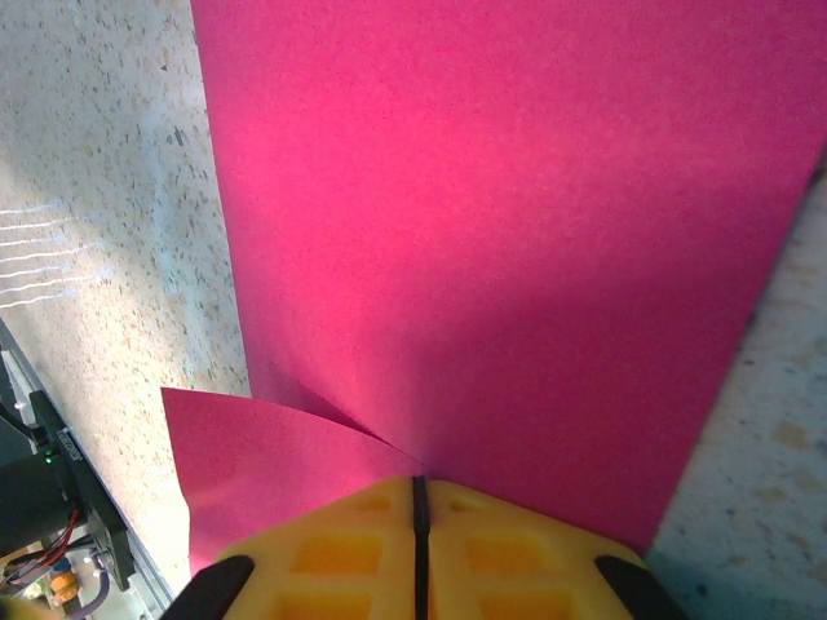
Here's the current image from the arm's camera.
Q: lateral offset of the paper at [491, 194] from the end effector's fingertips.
Right 9 mm.
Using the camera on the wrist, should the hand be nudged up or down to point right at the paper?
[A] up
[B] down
[A] up
